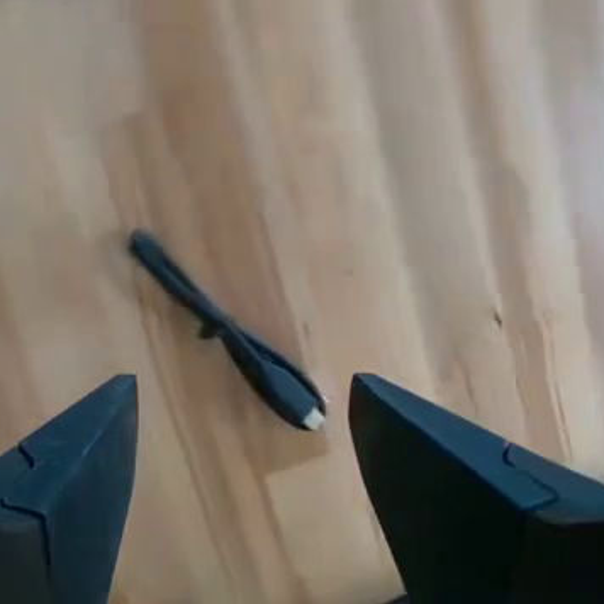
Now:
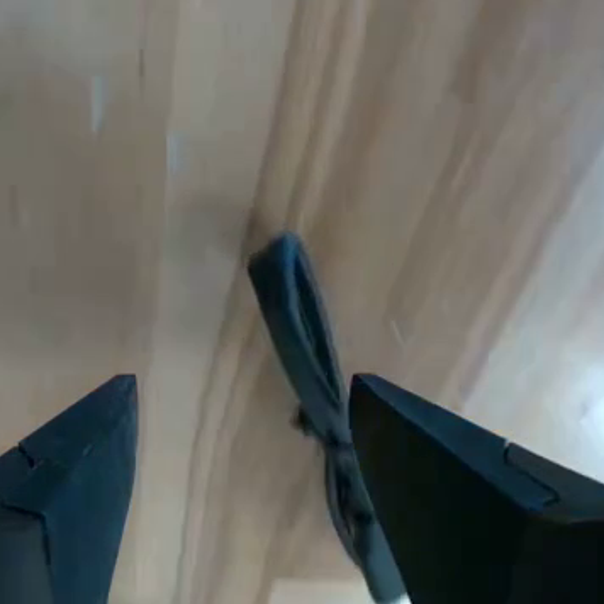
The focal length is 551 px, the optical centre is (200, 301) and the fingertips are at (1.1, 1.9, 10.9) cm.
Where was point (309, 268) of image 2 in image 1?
[163, 247]
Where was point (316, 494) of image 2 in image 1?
[242, 381]
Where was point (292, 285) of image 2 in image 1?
[161, 262]
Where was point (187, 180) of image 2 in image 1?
[95, 228]
